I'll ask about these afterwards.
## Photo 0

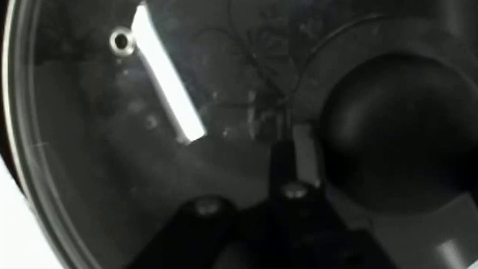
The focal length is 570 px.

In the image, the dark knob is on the right.
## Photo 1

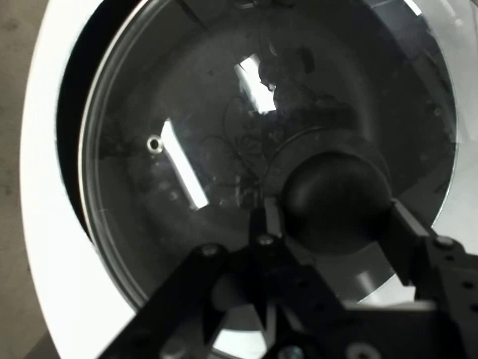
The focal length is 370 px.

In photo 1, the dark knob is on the right.
